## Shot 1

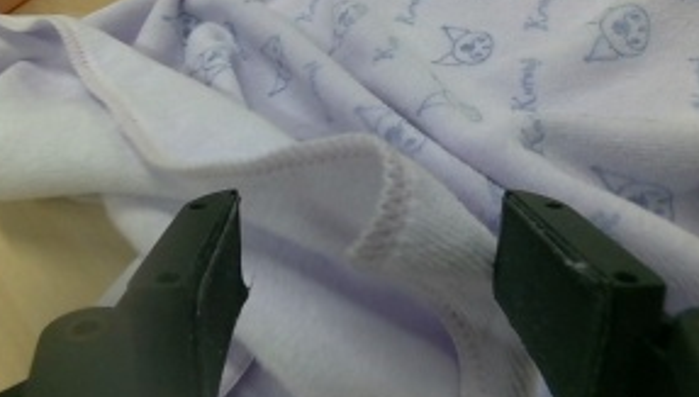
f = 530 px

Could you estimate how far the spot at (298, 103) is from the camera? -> 23 cm
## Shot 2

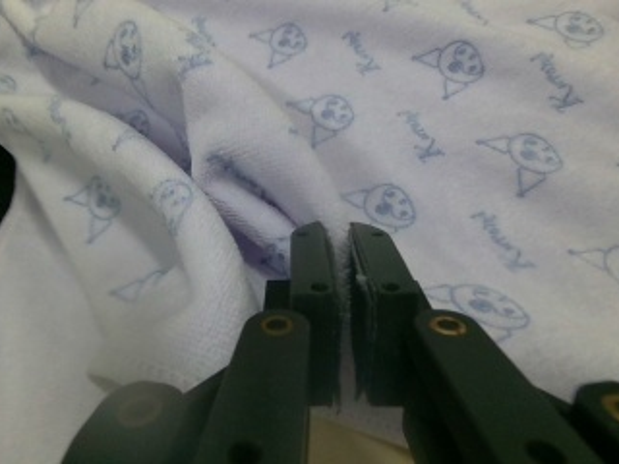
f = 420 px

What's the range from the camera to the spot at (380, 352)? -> 8 cm
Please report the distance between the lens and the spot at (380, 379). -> 8 cm
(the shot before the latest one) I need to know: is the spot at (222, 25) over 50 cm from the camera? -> no
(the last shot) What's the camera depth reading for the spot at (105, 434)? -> 5 cm
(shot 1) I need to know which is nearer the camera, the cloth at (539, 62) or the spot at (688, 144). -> the spot at (688, 144)
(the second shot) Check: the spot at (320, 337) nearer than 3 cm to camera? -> no
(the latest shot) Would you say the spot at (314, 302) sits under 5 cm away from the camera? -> no
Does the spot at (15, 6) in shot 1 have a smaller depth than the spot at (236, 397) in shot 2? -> no
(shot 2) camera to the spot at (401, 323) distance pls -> 8 cm
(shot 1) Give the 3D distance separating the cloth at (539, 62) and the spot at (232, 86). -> 13 cm
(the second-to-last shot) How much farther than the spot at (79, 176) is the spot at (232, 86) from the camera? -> 5 cm
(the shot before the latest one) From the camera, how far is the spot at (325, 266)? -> 15 cm
